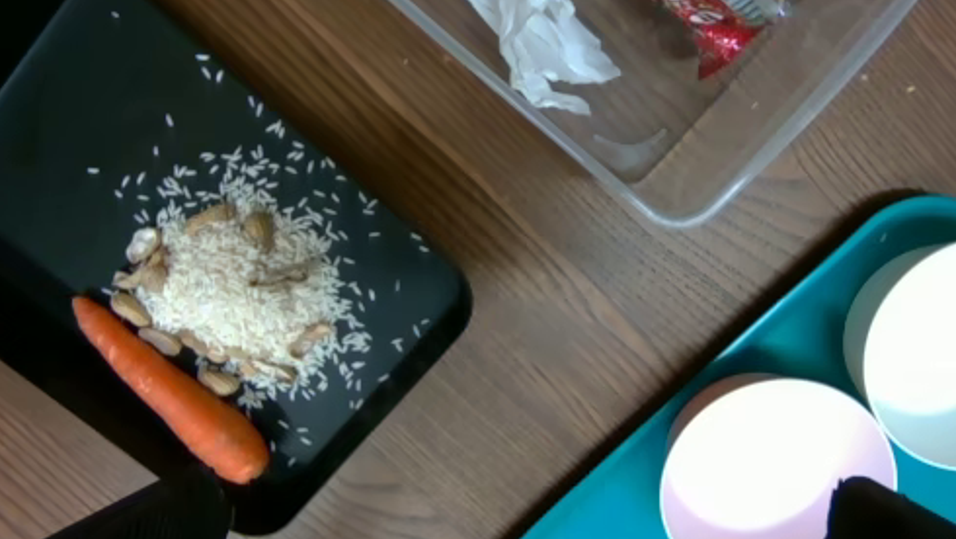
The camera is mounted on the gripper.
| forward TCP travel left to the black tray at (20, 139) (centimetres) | 25.0 |
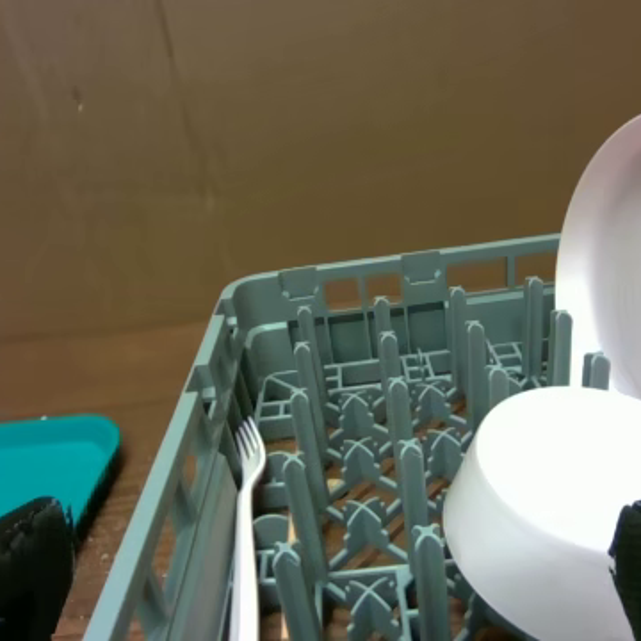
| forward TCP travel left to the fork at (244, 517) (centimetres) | 16.6 |
